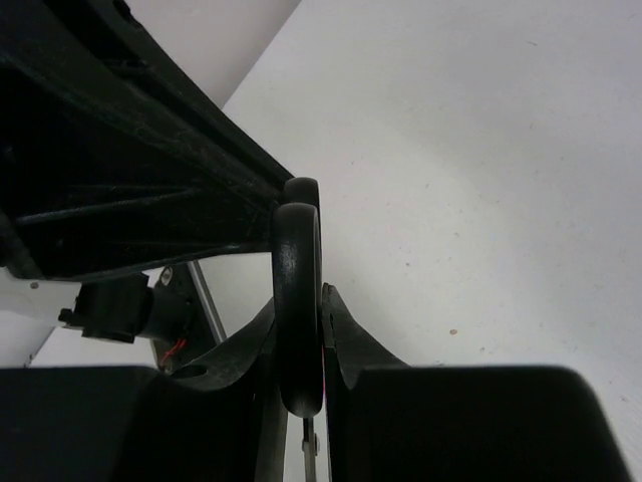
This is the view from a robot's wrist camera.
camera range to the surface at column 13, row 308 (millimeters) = 371
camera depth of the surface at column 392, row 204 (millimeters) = 372
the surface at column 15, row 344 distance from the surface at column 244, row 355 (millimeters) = 853
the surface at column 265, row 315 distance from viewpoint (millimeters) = 112
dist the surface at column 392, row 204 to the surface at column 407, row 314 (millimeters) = 106
